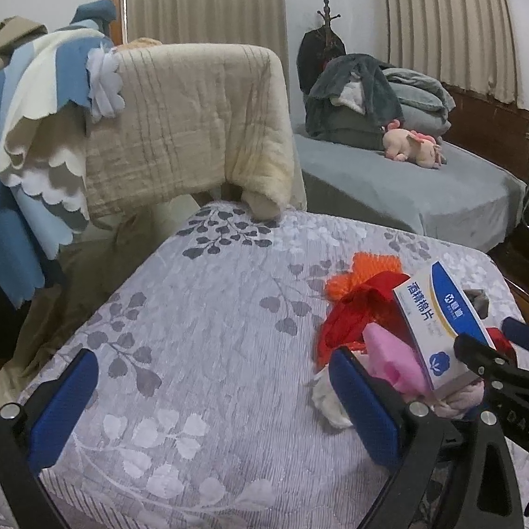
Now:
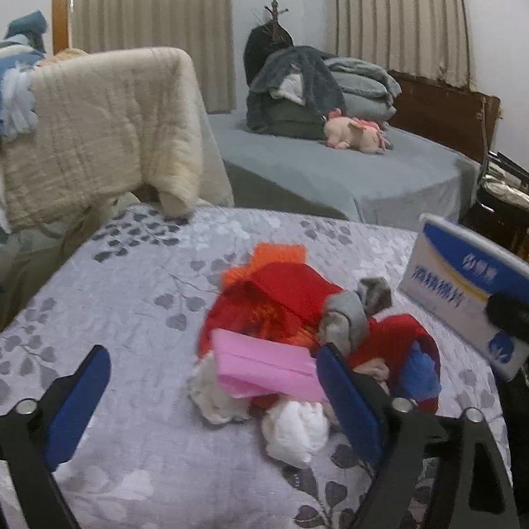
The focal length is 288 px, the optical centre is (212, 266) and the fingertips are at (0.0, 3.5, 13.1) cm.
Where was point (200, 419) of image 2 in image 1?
[321, 425]
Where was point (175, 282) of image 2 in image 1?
[277, 284]
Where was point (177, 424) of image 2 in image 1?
[297, 431]
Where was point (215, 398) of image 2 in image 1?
[339, 403]
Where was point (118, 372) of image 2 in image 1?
[231, 377]
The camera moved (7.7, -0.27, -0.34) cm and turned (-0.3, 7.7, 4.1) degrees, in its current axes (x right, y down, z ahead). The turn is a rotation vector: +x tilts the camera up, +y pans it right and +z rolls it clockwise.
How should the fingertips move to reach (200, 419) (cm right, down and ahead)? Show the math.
Same point in image 1: (321, 425)
Lens distortion: too large to triangulate
Estimated depth ~ 20.6 cm
Right of the camera ~ -1.0 cm
Down from the camera ~ 12.2 cm
From the fingertips = (right, down, depth) - fingertips = (-1.0, 12.2, 20.6) - (0.0, 3.5, 13.1) = (-1.0, 8.7, 7.5) cm
Between the fingers? no
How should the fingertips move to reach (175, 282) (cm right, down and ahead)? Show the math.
Same point in image 1: (277, 284)
Lens distortion: small
With the camera's turn undone = (277, 284) rotated by (0.3, -7.7, -4.1) degrees = (238, 279)
Parallax in x = 238 - 175 = 63 px
Pixels from centre = 238 - 212 = 26 px
Depth = (focal length * move right - pixels from centre * move ahead) / parallax = (288 * 7.7 - 26 * (-0.34)) / 63 = (2217.6 - (-8.84)) / 63 = 2226.44 / 63 = 35.3 cm
Right of the camera = (x - centre x) * depth / focal length = (175 - 212) * 35.3 / 288 = -4.5 cm
Down from the camera = (y - centre y) * depth / focal length = (282 - 266) * 35.3 / 288 = 2.0 cm
From the fingertips = (right, down, depth) - fingertips = (-4.5, 2.0, 35.3) - (0.0, 3.5, 13.1) = (-4.5, -1.5, 22.2) cm
Between the fingers? no
